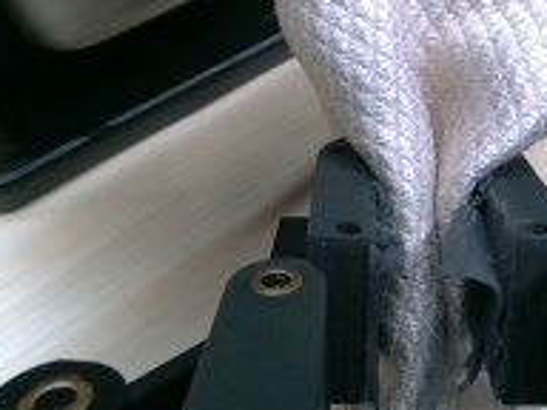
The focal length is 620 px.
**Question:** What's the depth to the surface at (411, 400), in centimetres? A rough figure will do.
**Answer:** 9 cm

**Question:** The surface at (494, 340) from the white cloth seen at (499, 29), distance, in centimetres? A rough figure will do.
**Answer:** 4 cm

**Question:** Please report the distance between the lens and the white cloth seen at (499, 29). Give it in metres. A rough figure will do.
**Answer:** 0.08 m

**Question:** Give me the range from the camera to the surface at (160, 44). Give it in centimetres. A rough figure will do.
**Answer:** 19 cm

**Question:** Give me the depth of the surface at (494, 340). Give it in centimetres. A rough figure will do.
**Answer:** 8 cm

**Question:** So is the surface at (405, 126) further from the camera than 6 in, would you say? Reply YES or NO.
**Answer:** NO

